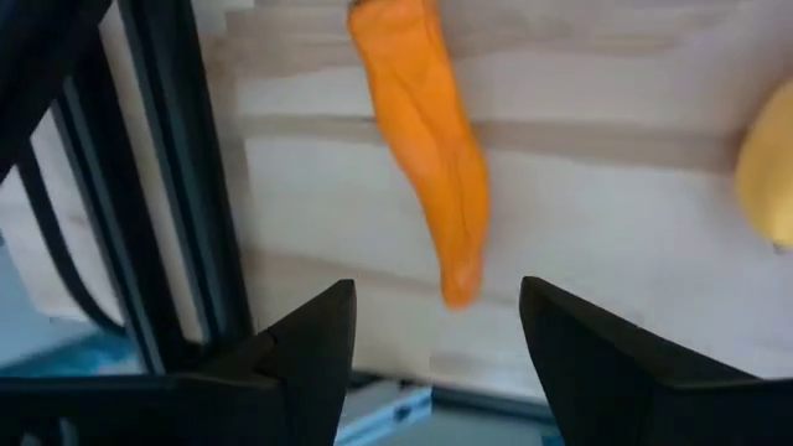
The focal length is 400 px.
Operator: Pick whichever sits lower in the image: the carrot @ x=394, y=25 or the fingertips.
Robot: In the image, the fingertips appear lower than the carrot @ x=394, y=25.
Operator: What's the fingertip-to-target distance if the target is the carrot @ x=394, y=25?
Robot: 91 mm from the fingertips.
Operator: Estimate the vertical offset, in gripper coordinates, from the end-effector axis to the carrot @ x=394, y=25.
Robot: It's 73 mm up.
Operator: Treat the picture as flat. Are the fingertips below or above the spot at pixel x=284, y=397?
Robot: The fingertips appear above the spot at pixel x=284, y=397 in the picture.
